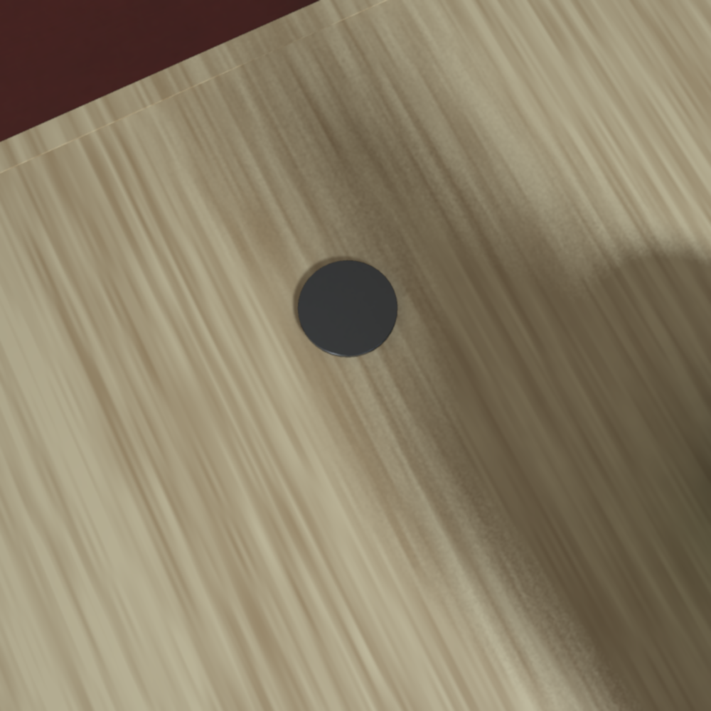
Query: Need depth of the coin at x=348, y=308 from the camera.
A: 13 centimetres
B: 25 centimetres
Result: B
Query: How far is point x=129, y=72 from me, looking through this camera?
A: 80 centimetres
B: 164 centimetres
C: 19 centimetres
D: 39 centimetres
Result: A
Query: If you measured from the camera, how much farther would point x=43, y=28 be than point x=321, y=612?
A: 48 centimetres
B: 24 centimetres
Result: A
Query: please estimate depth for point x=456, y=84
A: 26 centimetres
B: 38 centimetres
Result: A
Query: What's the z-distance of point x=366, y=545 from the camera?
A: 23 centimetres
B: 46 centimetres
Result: A
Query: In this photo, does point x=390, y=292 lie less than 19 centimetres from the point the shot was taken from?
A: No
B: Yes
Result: A
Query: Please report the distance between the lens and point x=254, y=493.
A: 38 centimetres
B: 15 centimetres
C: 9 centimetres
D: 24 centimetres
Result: D
